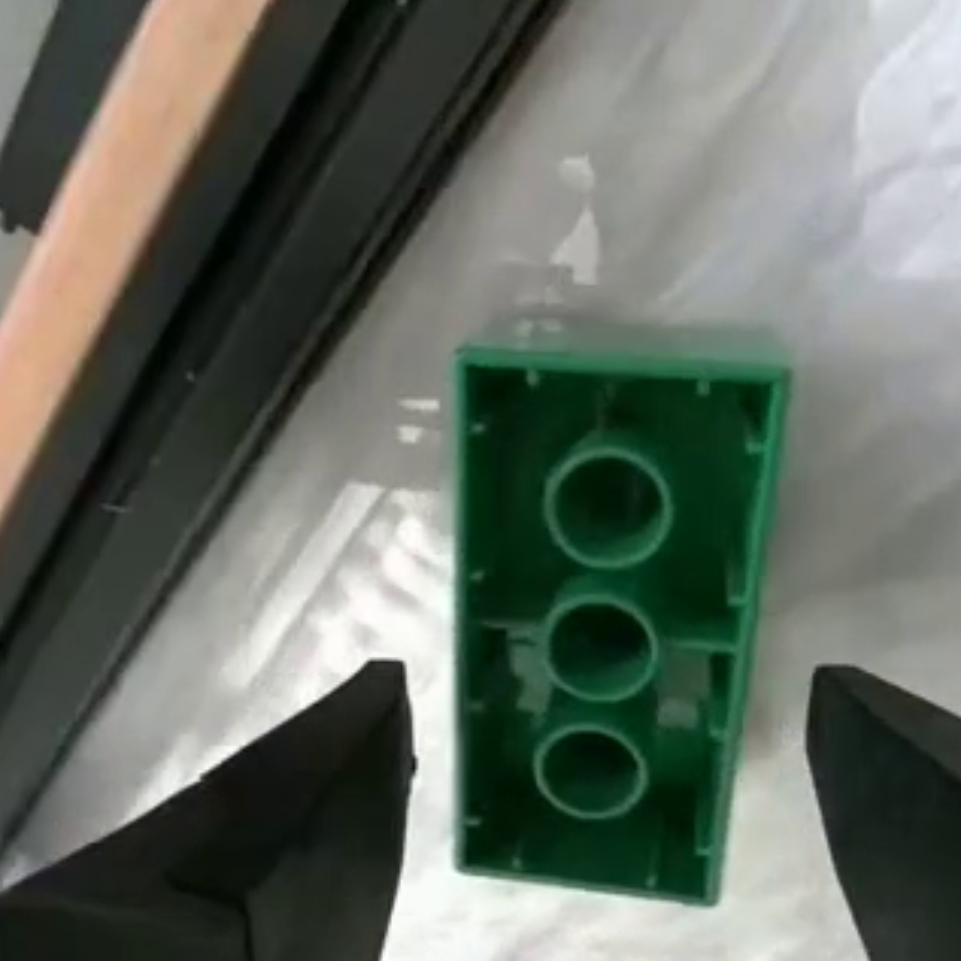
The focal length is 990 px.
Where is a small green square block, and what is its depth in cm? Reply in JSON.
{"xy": [619, 416], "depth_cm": 10.7}
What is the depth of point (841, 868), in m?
0.097
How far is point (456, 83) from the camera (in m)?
0.100
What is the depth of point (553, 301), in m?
0.119
